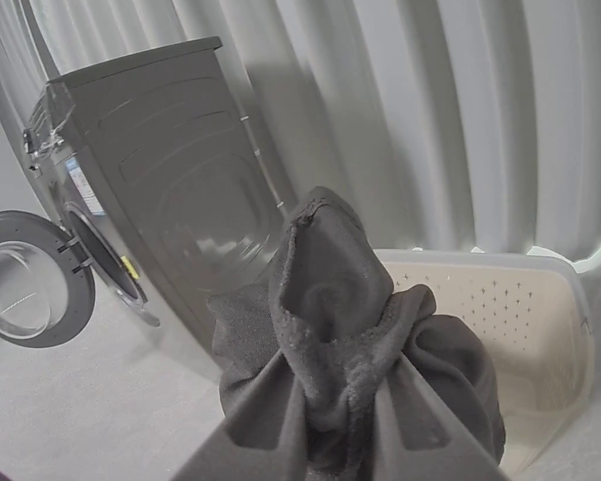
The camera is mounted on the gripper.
point (451, 287) distance from lens	20.0 inches
d(point (121, 33), point (451, 287))	55.2 inches
point (300, 6) distance from point (415, 277)	26.1 inches
distance camera to point (563, 120)	19.4 inches
distance from camera to point (325, 88)	27.5 inches
